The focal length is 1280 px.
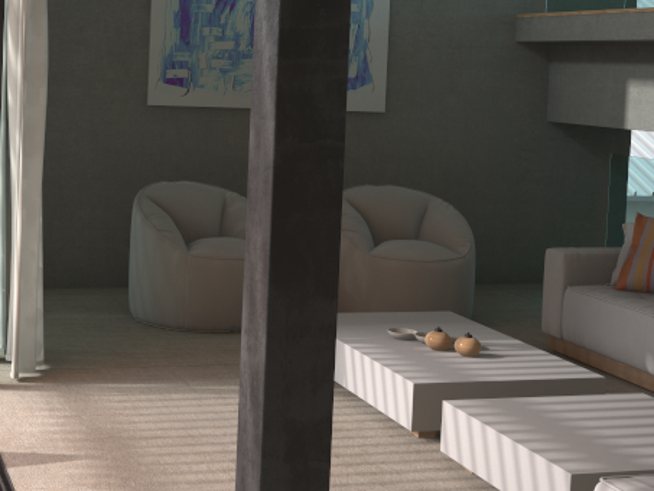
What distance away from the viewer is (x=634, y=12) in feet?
26.4

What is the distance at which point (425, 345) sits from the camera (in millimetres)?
6111

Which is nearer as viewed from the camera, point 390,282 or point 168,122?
point 390,282

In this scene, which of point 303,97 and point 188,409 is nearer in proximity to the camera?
point 303,97

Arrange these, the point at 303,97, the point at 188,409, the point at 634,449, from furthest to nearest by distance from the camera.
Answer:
the point at 188,409 > the point at 634,449 > the point at 303,97

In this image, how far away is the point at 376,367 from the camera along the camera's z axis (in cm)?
571

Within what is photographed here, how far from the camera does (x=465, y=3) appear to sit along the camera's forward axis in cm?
918

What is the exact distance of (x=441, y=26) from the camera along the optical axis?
9137mm

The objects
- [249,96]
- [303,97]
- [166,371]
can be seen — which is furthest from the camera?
[249,96]

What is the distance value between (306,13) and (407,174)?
23.7 feet

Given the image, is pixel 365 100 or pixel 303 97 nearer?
pixel 303 97

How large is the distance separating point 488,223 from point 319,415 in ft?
24.6

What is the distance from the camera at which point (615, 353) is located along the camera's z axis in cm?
672

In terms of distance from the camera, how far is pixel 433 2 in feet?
29.8

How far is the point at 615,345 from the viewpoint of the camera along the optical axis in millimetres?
6716

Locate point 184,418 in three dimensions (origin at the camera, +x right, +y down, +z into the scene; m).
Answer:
(-0.62, 0.74, 5.54)

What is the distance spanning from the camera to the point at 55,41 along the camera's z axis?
8.13 m

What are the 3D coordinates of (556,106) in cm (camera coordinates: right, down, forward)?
(166, -102, 943)

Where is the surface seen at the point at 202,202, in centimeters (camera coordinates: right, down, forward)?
(-76, -26, 777)

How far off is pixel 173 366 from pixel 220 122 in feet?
8.56

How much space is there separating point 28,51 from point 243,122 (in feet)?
9.83

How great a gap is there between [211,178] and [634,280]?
2993 mm

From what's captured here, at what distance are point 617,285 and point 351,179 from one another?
2.52m
